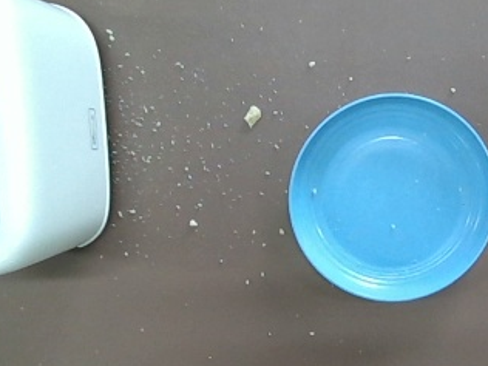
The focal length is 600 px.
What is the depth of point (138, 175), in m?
0.591
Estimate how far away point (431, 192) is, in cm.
58.1
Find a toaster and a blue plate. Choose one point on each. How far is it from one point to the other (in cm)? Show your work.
Toaster: pixel (5, 68), depth ≈ 42.3 cm
Blue plate: pixel (393, 192), depth ≈ 58.3 cm
Offset in the image plane ≈ 30.2 cm
Depth offset = 58.3 - 42.3 = 16.0 cm
Straight-line distance = √(offset in the image plane² + depth offset²) = √(30.2² + 16.0²) = 34.2 cm
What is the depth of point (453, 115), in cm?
55.2
